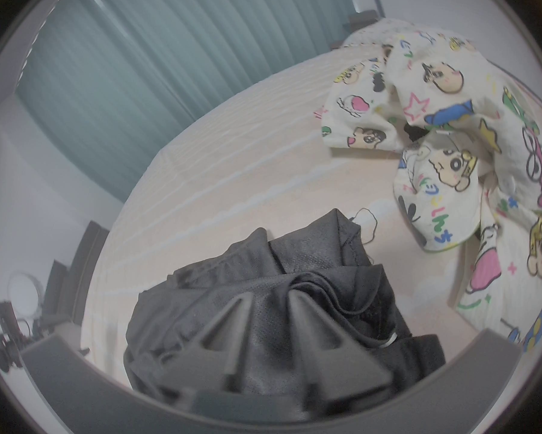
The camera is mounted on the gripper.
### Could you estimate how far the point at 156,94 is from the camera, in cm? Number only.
90.6

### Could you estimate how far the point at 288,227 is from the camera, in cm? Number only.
15.5

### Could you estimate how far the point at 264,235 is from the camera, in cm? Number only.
15.8

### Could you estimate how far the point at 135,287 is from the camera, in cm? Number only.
22.5

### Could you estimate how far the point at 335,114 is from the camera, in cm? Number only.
17.2

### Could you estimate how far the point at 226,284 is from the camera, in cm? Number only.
14.2

